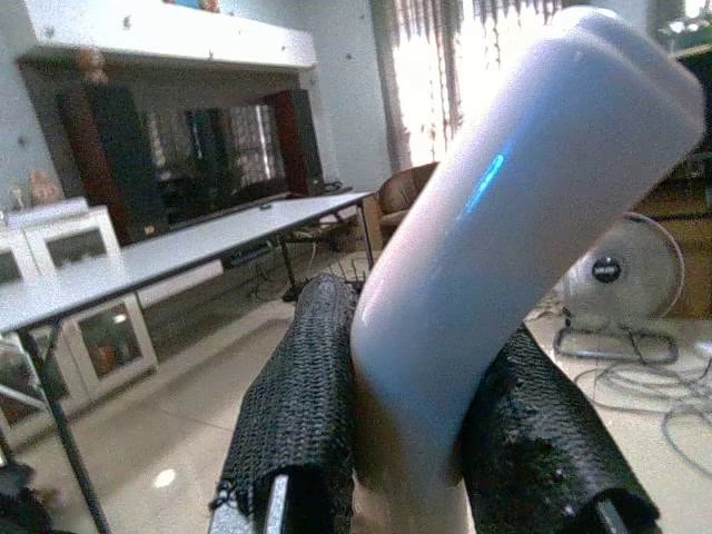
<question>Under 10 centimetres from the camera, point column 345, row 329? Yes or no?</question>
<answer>Yes.</answer>
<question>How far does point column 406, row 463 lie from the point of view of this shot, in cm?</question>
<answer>7.2 centimetres.</answer>
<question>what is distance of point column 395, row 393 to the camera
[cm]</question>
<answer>6.8 centimetres.</answer>
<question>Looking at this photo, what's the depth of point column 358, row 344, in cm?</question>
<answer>7.2 centimetres.</answer>
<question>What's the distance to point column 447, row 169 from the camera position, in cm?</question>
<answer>6.7 centimetres.</answer>
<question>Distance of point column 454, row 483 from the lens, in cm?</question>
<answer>7.5 centimetres.</answer>
